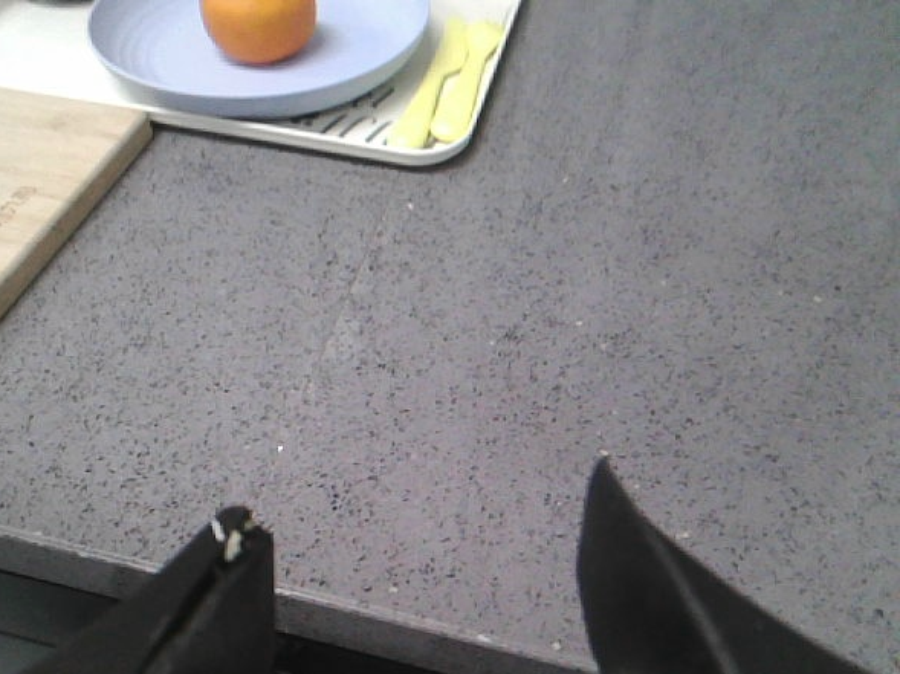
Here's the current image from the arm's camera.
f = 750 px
**What's the lateral misalignment of the yellow utensil seen at [408, 133] relative to the jaws?**
Estimate: 0.4 cm to the left.

**What's the lateral misalignment of the orange relative to the jaws?**
Estimate: 9.7 cm to the left.

**How far does the hand have to reach forward to get level with the orange?**
Approximately 41.3 cm.

**find the forward offset of the yellow utensil seen at [408, 133] from the fingertips along the approach axis**
Roughly 37.0 cm ahead of the tips.

